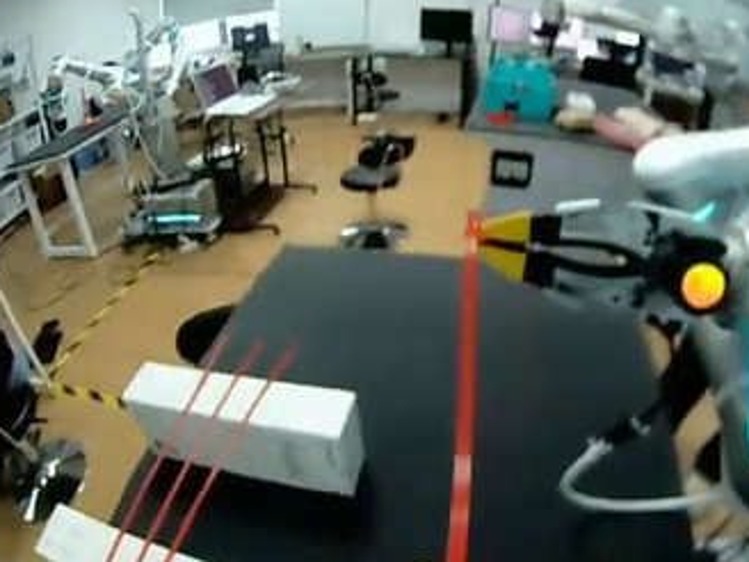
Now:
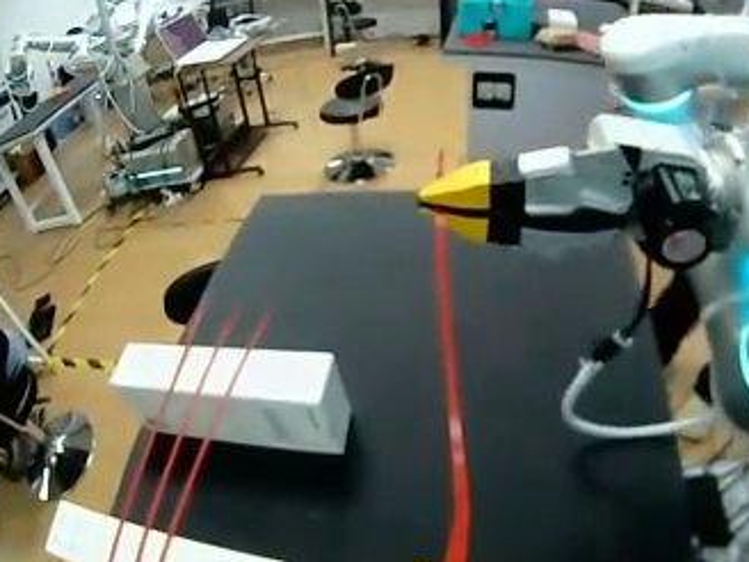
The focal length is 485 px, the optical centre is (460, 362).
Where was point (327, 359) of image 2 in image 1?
[349, 398]
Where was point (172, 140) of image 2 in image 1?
[193, 188]
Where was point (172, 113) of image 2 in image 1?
[196, 161]
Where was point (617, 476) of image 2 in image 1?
[628, 531]
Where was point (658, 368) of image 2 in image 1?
[668, 432]
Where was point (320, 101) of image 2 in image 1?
[341, 168]
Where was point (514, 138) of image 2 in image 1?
hidden
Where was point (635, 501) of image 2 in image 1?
[645, 556]
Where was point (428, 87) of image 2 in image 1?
[447, 162]
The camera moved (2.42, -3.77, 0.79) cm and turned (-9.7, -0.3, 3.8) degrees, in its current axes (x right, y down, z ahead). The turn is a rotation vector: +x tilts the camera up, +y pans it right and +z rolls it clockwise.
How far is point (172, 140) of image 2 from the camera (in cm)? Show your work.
In image 1: (193, 188)
Lens distortion: too large to triangulate
Estimated depth ≈ 211.3 cm
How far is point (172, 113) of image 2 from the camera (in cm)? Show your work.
In image 1: (196, 161)
Lens distortion: too large to triangulate
Estimated depth ≈ 237.3 cm
